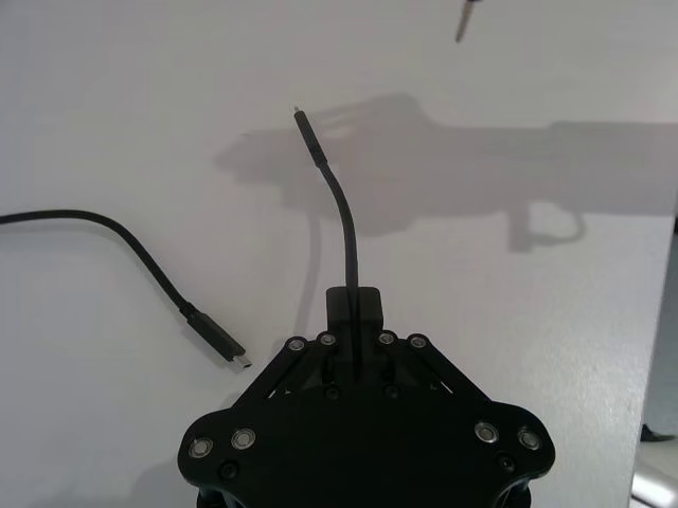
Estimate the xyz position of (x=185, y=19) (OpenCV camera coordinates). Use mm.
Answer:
(-137, -203, 367)

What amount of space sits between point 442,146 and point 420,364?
0.601ft

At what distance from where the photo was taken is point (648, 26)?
0.368 meters

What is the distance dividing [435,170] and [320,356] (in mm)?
169

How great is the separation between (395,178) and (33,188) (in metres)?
0.221

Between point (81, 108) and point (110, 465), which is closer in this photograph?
point (110, 465)

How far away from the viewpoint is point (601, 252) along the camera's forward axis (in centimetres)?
23.8

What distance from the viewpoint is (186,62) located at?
331mm

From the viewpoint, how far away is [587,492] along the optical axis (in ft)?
0.569

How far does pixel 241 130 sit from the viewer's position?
0.950 feet

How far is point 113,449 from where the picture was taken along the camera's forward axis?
0.572 ft

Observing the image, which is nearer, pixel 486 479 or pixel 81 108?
pixel 486 479

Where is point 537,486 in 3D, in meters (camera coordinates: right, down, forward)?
(0.083, 0.101, 0.175)

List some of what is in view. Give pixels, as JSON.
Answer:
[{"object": "cable", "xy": [344, 212]}]

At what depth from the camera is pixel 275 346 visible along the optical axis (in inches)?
8.08

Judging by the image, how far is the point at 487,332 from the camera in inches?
8.27

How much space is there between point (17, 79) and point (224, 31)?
16.1 cm
